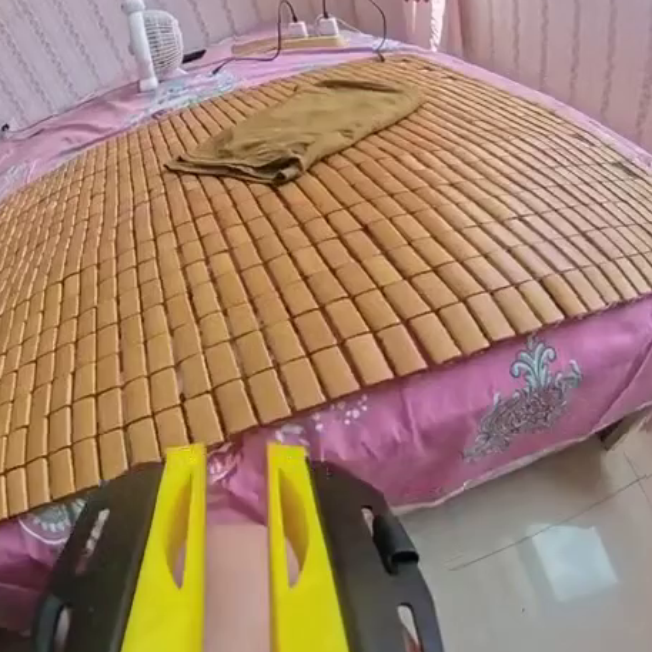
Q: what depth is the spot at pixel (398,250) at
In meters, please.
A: 0.351 m
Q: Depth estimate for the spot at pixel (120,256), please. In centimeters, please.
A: 41.2 cm
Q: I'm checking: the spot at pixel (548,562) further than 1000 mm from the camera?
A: no
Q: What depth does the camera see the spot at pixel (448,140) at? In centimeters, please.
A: 51.4 cm
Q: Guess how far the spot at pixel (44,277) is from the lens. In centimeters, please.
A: 41.8 cm
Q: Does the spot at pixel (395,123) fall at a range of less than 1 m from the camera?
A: yes
